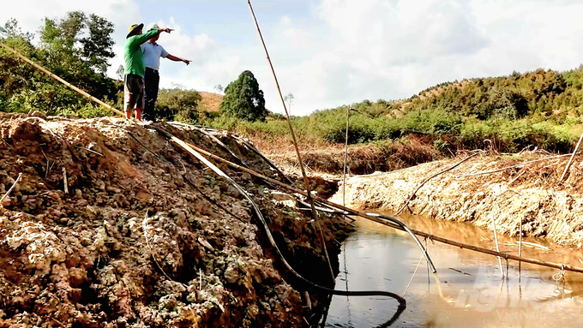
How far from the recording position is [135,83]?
233 inches

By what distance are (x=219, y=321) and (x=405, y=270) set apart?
3.94 metres

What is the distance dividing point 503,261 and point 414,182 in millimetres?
5150

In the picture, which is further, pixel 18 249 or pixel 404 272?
pixel 404 272

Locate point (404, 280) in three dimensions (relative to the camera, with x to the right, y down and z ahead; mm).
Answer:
(1413, 1461, 5781)

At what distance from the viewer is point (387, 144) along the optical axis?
18.0 metres

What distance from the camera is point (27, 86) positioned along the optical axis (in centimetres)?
1198

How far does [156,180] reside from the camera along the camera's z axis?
4113 millimetres

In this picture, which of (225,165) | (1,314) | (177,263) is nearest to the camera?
(1,314)

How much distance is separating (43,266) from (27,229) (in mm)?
311

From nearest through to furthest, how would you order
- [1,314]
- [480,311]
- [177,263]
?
[1,314]
[177,263]
[480,311]

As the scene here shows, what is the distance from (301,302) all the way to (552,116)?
2553 centimetres

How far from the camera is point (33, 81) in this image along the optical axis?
11867 millimetres

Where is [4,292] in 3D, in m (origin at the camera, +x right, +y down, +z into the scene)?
(-1.44, 0.65, 2.32)

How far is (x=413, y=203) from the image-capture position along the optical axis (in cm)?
1134

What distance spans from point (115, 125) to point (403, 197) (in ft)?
27.6

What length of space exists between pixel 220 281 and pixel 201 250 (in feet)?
1.05

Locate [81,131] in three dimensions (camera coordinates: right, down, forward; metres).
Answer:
(-1.80, -0.28, 3.95)

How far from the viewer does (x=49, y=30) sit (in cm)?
1756

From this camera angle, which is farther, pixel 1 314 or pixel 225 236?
pixel 225 236

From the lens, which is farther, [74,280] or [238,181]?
[238,181]

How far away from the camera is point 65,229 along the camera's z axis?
9.48 feet

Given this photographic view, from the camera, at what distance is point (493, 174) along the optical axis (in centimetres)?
1044
